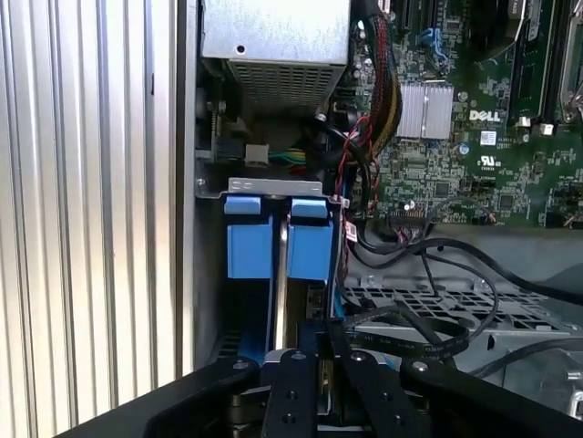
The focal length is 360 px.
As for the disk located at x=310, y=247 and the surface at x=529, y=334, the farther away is the surface at x=529, y=334.
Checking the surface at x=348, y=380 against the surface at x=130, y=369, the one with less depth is the surface at x=348, y=380.
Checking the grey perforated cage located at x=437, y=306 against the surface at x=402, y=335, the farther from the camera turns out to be the grey perforated cage located at x=437, y=306.
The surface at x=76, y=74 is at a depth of 30.4 cm.
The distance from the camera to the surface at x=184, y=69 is 14.9 cm.
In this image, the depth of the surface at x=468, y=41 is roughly 29.2 cm.
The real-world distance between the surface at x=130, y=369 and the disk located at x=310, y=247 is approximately 25.6 cm.
